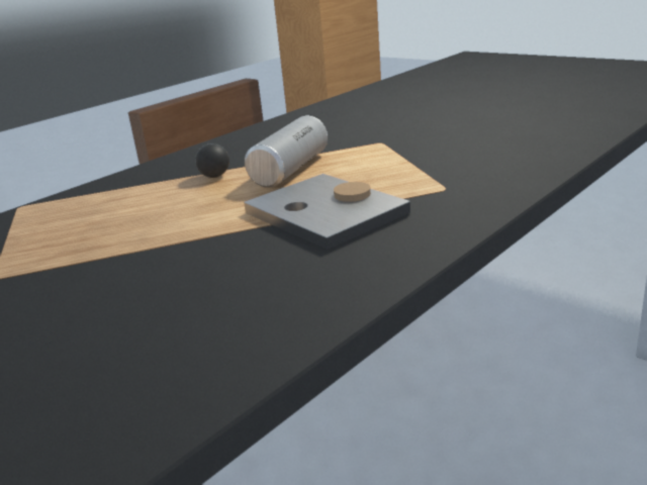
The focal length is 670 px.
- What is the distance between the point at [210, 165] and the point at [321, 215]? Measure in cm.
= 21.4
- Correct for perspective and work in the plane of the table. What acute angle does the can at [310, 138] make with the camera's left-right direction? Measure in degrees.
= 66
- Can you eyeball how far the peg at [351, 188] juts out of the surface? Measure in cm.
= 0.8
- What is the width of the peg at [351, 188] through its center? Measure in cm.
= 4.0
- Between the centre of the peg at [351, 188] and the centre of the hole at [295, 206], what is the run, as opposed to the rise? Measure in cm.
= 6.3
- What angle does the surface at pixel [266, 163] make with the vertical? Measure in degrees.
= 0
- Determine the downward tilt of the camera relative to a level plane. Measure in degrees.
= 25
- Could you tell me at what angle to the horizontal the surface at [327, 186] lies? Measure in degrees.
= 0
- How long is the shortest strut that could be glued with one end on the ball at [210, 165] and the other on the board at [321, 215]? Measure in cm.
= 11.3
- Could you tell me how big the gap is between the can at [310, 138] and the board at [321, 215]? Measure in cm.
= 2.4
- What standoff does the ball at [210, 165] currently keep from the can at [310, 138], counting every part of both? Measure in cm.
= 3.9
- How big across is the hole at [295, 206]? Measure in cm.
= 2.5
